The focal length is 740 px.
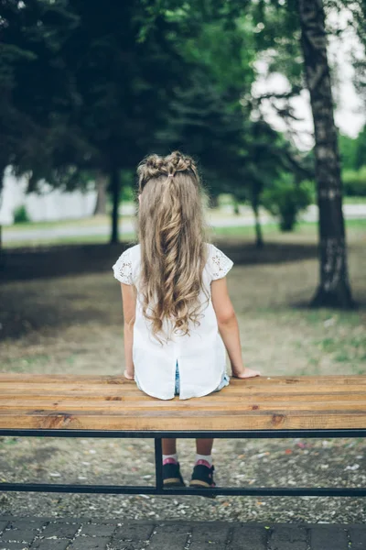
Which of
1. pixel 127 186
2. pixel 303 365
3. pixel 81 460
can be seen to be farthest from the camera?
pixel 127 186

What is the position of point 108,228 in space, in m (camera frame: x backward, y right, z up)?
(-33.56, -3.40, 2.11)

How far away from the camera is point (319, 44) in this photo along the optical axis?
9547 mm

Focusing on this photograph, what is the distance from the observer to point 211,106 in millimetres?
14398

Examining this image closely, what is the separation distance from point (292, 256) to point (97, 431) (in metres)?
15.8

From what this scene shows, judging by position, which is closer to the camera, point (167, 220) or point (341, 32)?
point (167, 220)

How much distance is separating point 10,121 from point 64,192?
1263 cm

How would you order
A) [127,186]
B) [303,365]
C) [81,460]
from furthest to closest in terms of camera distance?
[127,186]
[303,365]
[81,460]

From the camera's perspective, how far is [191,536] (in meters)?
3.21

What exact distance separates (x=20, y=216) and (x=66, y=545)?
39.5 m

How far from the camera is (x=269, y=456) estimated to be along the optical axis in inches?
180

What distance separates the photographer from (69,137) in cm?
1193

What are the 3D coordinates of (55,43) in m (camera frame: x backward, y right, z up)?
(-10.18, -1.77, 3.20)

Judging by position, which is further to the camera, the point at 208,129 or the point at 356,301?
the point at 208,129

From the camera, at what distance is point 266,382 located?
11.2 ft

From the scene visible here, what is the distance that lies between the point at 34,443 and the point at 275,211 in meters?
22.1

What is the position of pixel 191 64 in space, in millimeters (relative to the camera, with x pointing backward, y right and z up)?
(-14953, 177, 4269)

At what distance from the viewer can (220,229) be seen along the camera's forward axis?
100 ft

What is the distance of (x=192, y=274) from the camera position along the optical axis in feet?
10.4

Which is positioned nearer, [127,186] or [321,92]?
[321,92]

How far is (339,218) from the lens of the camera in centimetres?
974

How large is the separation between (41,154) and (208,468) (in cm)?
739

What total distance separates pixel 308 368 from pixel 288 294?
4.94 m
